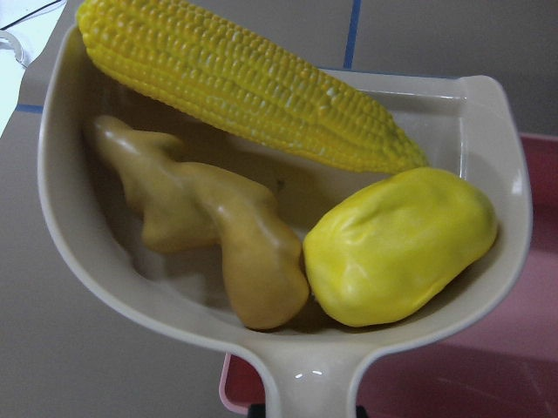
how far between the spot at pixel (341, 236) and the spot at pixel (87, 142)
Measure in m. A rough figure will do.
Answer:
0.13
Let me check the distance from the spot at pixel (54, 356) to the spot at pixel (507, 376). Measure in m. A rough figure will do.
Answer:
0.41
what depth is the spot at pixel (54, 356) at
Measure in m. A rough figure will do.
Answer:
0.39
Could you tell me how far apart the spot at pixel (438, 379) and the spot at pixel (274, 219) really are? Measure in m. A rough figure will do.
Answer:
0.25
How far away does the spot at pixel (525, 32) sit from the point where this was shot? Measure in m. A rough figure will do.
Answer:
0.48
